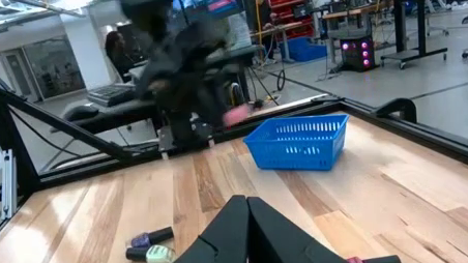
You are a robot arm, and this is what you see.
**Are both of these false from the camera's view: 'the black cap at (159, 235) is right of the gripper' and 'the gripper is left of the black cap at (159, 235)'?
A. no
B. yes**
B

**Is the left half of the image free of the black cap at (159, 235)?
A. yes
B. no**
B

